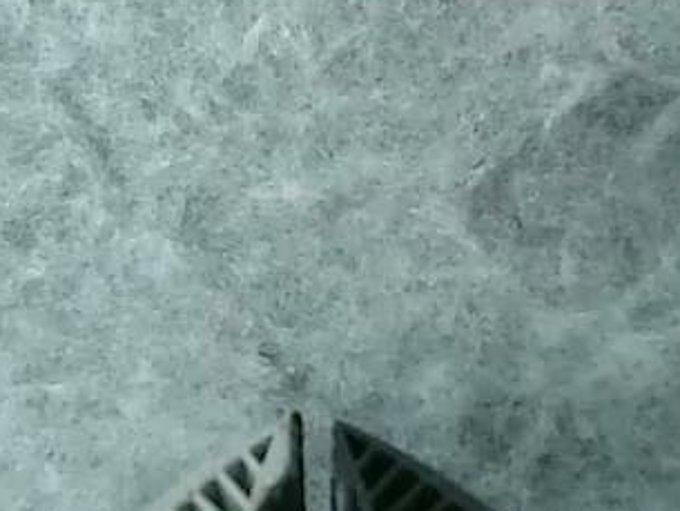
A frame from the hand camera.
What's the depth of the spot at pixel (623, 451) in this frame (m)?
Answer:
Maybe 0.152 meters.
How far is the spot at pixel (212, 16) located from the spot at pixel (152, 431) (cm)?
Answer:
About 7.1 centimeters, straight-line.
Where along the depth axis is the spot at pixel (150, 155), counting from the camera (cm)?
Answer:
About 17.3 centimeters.
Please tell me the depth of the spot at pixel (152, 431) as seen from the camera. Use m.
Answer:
Looks like 0.161 meters.
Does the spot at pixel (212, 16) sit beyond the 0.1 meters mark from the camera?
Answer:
Yes
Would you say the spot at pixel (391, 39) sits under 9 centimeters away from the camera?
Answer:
No
